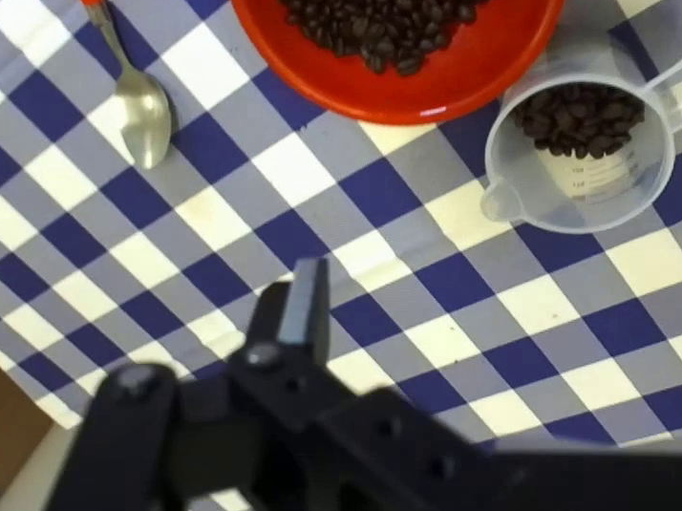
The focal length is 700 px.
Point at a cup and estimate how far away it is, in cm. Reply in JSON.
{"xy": [564, 195], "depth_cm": 38.4}
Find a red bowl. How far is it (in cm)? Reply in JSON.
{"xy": [467, 73], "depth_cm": 37.3}
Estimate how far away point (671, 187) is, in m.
0.428
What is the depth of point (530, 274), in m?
0.488
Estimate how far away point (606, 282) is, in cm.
47.8
